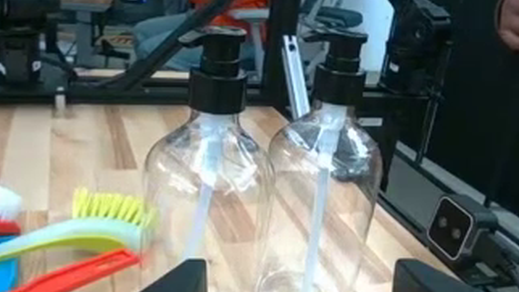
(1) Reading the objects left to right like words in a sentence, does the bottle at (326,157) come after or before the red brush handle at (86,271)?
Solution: after
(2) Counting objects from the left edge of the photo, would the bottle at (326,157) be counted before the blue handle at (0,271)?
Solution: no
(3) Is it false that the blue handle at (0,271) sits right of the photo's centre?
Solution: yes
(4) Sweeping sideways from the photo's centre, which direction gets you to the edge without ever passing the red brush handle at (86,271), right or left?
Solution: right
